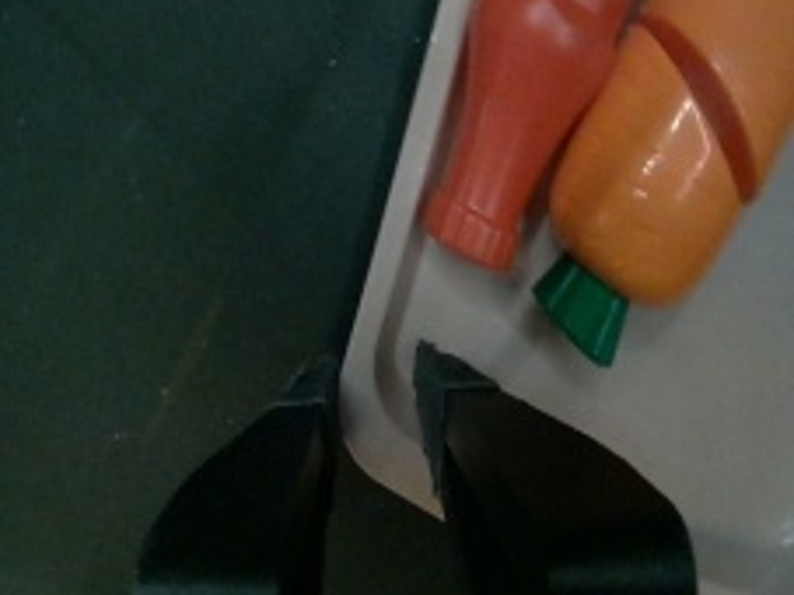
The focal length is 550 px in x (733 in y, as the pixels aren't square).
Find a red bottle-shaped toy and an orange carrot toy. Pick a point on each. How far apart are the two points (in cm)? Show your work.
Red bottle-shaped toy: pixel (547, 47), depth ≈ 10.9 cm
Orange carrot toy: pixel (687, 117), depth ≈ 10.6 cm
Gap in the image plane ≈ 2.9 cm
Depth gap = 10.9 − 10.6 = 0.3 cm
Straight-line distance = √(gap in the image plane² + depth gap²) = √(2.9² + 0.3²) = 2.9 cm
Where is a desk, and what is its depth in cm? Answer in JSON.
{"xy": [110, 187], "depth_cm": 13.9}
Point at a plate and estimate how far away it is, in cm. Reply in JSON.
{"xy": [704, 432], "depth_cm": 14.4}
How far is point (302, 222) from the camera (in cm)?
13.9
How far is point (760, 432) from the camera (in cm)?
14.3
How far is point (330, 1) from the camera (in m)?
0.13
